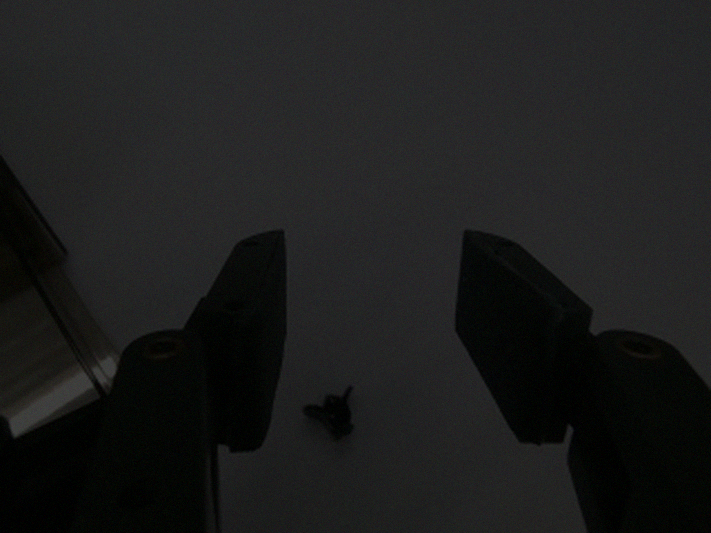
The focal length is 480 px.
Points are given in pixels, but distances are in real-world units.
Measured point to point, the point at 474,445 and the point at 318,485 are 4.9 cm apart.
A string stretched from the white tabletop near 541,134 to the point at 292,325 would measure 15.2 cm.
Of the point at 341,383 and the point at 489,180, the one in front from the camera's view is the point at 341,383.
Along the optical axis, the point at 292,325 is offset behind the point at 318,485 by 2.5 cm.
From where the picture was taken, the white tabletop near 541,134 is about 22.9 cm away.
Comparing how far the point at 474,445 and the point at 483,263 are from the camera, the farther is the point at 474,445.
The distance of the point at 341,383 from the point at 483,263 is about 7.3 cm.
